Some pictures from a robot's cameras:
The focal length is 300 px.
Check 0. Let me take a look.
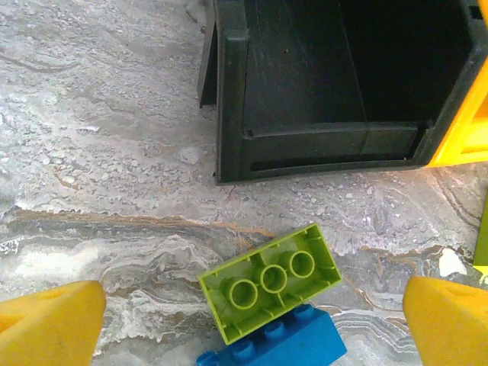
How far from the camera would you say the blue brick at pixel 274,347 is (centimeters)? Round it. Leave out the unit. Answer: 12
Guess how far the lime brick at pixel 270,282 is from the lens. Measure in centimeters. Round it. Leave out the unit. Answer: 15
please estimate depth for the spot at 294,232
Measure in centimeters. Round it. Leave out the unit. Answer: 15
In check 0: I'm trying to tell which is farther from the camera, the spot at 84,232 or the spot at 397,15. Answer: spot at 397,15
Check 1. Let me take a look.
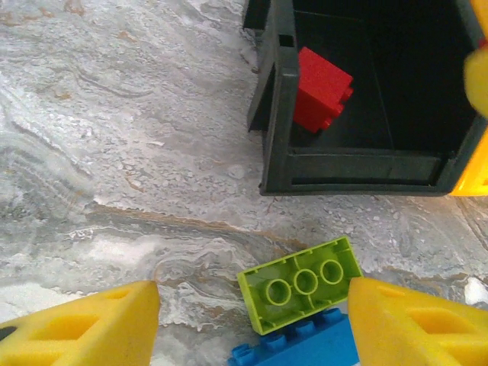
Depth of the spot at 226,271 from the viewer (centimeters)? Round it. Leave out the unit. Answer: 17
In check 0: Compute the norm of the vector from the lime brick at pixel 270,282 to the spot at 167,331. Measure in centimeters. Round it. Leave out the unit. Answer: 6
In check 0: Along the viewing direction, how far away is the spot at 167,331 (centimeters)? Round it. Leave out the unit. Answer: 14
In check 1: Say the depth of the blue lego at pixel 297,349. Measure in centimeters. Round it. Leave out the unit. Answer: 14
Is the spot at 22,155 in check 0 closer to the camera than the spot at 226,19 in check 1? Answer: yes
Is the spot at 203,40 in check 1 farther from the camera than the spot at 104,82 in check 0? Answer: yes
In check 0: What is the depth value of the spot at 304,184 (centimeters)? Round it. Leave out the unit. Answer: 18
